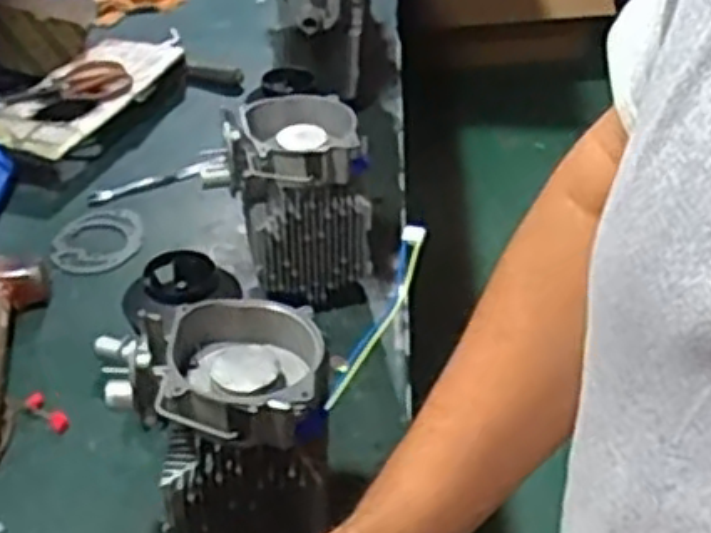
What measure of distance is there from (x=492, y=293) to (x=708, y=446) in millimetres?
224

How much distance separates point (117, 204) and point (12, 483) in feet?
1.464

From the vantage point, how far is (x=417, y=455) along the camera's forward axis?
486 mm

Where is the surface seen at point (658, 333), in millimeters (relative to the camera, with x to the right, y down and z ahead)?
(86, 19, 283)

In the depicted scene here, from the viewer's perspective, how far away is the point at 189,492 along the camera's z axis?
719mm

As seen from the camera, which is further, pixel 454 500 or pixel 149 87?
pixel 149 87

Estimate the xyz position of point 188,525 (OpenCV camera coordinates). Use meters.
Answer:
(-0.127, 0.196, 0.735)

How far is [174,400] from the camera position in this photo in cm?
67.6

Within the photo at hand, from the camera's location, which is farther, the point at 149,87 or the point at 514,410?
the point at 149,87

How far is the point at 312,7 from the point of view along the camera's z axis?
1.287 m

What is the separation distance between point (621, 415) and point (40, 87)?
4.027 ft

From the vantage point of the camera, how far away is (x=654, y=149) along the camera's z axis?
29.1cm

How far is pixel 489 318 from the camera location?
48.4cm

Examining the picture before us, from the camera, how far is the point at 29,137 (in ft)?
4.162

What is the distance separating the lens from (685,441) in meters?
0.279

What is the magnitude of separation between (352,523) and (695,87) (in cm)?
30.0

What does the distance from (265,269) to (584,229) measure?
0.588m

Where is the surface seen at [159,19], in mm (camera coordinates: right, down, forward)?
(-341, -430, 1697)

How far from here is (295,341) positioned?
760 mm

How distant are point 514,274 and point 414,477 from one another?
0.111m
